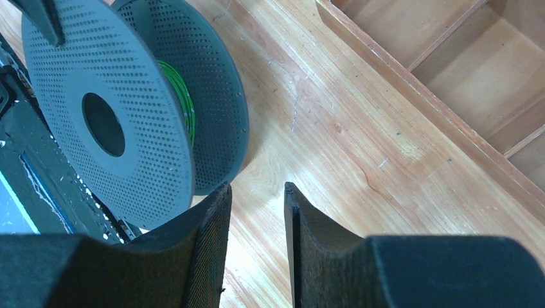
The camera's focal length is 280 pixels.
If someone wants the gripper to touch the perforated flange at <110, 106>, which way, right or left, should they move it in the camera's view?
Left.

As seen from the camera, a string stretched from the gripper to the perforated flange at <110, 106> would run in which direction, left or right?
Left.

